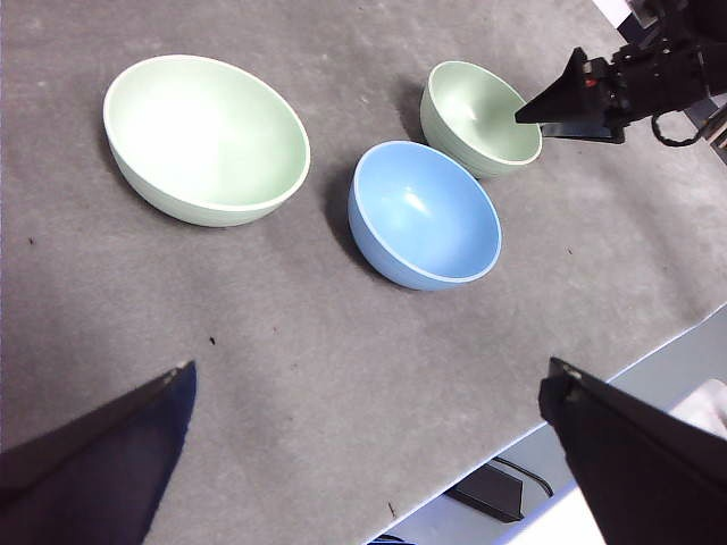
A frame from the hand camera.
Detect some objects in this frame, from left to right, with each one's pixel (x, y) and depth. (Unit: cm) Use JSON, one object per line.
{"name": "light green bowl", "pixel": [203, 141], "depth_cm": 40.6}
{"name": "blue bowl", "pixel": [418, 217], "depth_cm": 47.6}
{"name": "light green bowl", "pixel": [467, 111], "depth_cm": 59.7}

